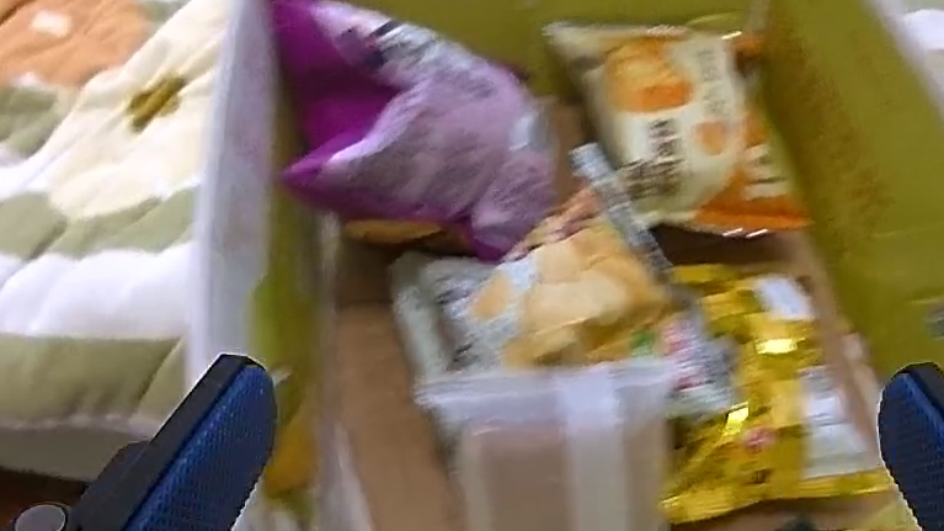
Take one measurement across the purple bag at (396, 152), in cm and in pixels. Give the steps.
Real size ~ 6.8 cm
Endpoints: (378, 219), (431, 31)
Apparent size = sqrt((431 - 378)**2 + (219 - 31)**2) = 195 px
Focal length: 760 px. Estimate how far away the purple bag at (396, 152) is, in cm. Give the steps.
Depth = focal length * real size / apparent size = 760 * 6.8 / 195 = 26.5 cm
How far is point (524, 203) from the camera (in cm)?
27.3
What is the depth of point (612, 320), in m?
0.238
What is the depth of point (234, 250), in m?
0.198
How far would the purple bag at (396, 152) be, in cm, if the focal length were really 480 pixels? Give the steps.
Depth = focal length * real size / apparent size = 480 * 6.8 / 195 = 16.7 cm
